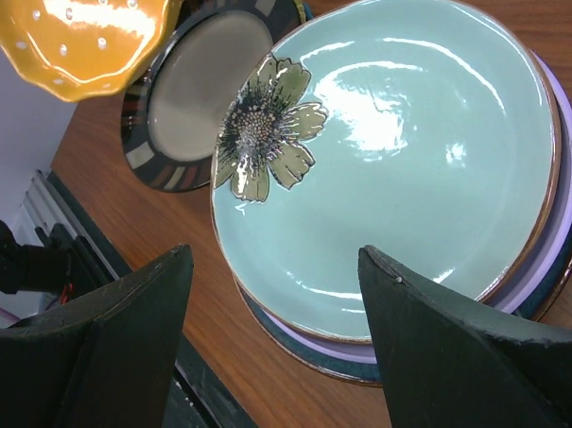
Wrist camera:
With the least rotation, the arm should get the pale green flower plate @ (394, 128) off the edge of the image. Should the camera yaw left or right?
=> Left
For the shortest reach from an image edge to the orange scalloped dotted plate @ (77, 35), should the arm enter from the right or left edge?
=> Left
